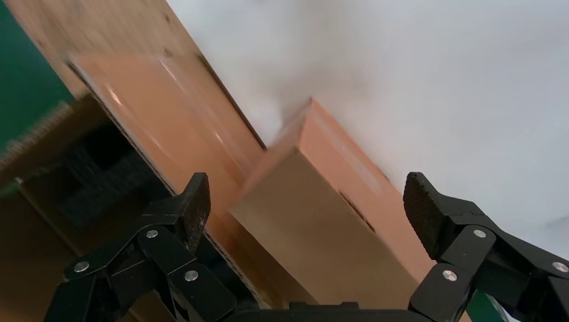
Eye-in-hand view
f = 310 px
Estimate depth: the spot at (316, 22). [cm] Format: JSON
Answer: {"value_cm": 33.2}
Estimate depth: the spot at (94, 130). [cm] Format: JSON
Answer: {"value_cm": 33.4}
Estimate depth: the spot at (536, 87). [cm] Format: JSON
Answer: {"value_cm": 34.8}
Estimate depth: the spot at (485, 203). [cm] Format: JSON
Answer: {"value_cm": 41.2}
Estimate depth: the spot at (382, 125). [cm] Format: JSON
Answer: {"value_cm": 37.7}
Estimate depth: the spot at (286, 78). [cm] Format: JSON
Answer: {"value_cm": 35.7}
